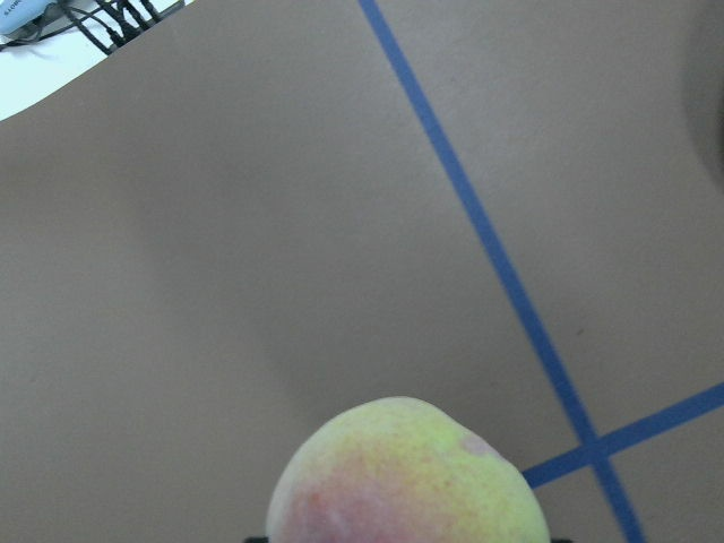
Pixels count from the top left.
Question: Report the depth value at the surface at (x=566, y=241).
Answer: 293 mm

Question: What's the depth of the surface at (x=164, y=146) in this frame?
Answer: 381 mm

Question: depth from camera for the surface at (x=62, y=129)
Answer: 411 mm

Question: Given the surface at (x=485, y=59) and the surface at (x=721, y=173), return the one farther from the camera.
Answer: the surface at (x=485, y=59)

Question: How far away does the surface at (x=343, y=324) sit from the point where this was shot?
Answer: 321 mm

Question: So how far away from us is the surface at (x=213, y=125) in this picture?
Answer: 373 mm

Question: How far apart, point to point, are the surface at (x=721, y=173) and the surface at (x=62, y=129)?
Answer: 452 mm

